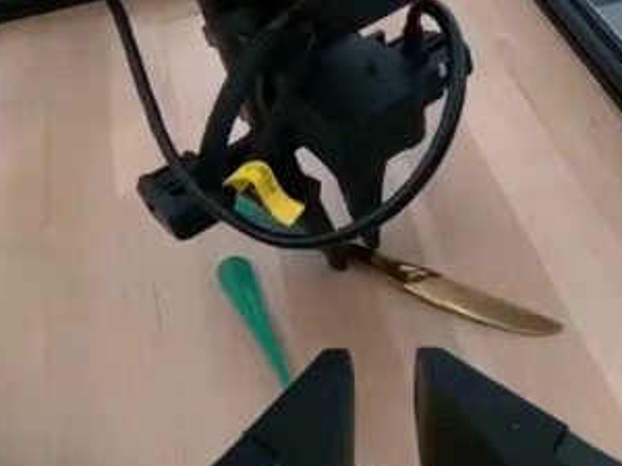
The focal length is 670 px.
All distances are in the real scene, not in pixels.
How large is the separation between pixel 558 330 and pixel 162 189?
214mm

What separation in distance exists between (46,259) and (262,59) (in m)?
0.214

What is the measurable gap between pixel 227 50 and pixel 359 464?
0.204m

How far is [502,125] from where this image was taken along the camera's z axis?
451 mm

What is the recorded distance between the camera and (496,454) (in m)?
0.069

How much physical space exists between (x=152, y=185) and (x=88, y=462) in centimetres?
14.3

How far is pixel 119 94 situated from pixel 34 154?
0.079 meters

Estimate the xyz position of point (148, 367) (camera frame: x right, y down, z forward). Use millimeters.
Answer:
(-88, 73, 365)

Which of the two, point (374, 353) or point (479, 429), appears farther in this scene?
point (374, 353)

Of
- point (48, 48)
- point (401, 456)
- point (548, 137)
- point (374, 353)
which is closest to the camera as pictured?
point (401, 456)

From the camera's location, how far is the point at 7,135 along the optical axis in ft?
1.651

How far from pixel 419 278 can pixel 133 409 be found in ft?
0.557

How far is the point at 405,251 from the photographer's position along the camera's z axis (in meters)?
0.394

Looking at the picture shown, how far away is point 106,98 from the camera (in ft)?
1.696

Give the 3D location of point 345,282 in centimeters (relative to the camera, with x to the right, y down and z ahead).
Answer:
(2.0, 2.9, 38.6)

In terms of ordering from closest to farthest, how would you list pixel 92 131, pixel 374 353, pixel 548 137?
pixel 374 353, pixel 548 137, pixel 92 131

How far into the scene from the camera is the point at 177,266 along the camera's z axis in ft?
1.335

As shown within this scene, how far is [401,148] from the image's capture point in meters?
0.305

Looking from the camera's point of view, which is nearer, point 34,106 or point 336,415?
point 336,415

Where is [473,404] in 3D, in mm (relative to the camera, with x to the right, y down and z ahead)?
(20, 21, 82)

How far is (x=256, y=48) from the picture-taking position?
11.40 inches

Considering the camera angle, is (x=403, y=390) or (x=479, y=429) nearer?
(x=479, y=429)

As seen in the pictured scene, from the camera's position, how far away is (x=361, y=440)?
325mm
